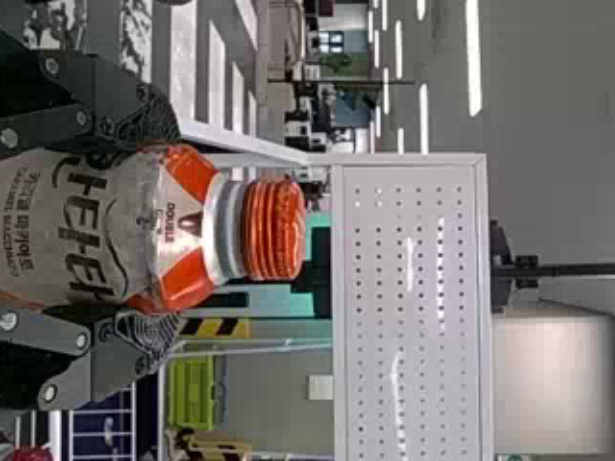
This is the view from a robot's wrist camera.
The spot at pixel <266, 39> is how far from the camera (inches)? It's 268.8 inches away.
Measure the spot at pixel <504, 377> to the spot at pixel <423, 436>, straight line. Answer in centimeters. Around 188.8 centimeters.
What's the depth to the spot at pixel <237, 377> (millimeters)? 2168 millimeters or so.
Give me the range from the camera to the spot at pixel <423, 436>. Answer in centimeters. Roughly 49.8 centimeters from the viewpoint.
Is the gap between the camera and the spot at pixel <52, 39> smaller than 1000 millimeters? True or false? False.
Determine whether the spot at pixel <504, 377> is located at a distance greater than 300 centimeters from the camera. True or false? False.
